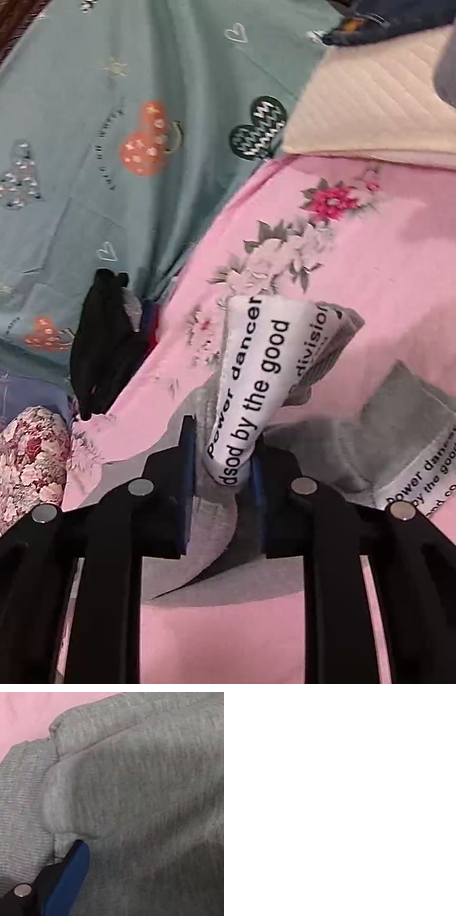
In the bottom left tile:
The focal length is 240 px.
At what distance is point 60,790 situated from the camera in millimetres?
109

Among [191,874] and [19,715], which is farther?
[19,715]

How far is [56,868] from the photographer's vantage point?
0.094m

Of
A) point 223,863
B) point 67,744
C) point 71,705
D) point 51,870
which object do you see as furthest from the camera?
point 71,705

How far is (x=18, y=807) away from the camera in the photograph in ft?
0.388

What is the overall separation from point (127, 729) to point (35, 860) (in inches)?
3.14

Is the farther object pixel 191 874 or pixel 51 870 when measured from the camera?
pixel 191 874

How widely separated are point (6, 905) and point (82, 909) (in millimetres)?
51

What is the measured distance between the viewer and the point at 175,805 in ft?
0.394

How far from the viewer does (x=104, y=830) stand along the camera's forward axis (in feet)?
0.384

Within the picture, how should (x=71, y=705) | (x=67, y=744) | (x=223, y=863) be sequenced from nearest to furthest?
1. (x=223, y=863)
2. (x=67, y=744)
3. (x=71, y=705)

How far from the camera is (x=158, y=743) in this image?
114 millimetres

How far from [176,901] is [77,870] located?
0.050m

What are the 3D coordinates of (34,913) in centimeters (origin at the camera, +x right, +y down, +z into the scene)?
(-2.8, 3.7, 7.4)

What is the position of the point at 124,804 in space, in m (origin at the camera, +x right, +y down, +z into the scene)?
(0.006, 0.000, 0.113)

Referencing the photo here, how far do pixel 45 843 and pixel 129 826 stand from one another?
0.140 ft

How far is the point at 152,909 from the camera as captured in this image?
0.110 m

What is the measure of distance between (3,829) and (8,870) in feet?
0.068

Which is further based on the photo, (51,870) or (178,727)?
(178,727)

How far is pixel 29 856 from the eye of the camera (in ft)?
0.360

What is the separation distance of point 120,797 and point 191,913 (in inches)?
2.62

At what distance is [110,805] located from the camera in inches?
4.37

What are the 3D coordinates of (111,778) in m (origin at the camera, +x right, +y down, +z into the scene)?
(0.000, -0.012, 0.111)
